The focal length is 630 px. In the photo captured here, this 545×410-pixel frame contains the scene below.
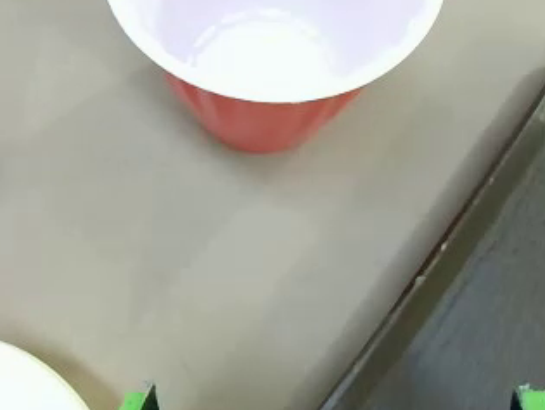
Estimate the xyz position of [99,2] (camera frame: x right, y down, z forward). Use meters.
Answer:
(-0.081, -0.093, 0.273)

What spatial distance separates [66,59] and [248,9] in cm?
8.4

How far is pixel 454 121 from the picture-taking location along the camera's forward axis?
26.8 centimetres

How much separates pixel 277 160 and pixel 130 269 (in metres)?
0.075

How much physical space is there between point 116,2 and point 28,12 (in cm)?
13.7

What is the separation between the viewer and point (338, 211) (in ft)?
0.847

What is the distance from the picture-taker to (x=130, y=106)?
0.264 meters

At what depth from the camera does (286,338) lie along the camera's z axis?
24.7cm

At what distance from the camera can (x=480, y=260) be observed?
25.3 cm

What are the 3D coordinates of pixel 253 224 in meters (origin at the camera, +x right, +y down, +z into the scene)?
(-0.008, 0.008, 0.255)

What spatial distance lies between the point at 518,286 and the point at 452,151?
0.214 ft

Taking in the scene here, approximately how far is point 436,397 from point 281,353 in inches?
2.61

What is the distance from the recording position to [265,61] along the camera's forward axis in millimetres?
269

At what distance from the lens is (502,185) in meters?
0.251

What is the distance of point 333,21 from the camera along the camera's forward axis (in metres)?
0.251

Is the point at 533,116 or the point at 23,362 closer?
the point at 23,362

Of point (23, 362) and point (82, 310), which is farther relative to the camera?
point (82, 310)

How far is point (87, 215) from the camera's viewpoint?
25.3 centimetres

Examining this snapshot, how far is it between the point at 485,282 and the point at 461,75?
9.5 centimetres

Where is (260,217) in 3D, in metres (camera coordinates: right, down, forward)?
(-0.005, 0.005, 0.256)
